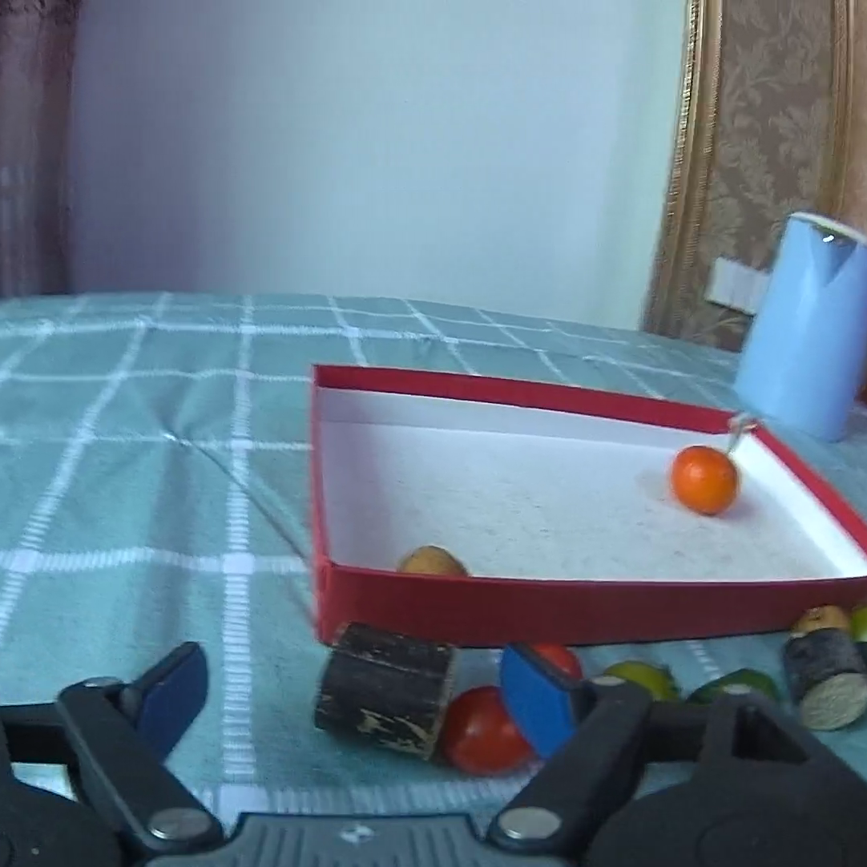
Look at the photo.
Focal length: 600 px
Is the orange near [703, 475] down or up from the dark wood cylinder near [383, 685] as it appears in the image? Answer in JSON.
=> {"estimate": "up"}
Say right or left: which way should the orange near [703, 475] move to be centred horizontally in this photo? Answer in JSON.
=> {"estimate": "left"}
The orange near [703, 475] is where the dark wood cylinder has to end up. Which way does it move, left or right? Answer in JSON.
=> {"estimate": "right"}
What horizontal direction, left or right, takes the dark wood cylinder to the red-rimmed box near [539, 482] in this picture? Answer in JSON.
=> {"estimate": "right"}
Please say whether the red tomato near [481, 739] appears left or right of the orange near [703, 475] in the photo. Answer in JSON.
=> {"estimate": "left"}
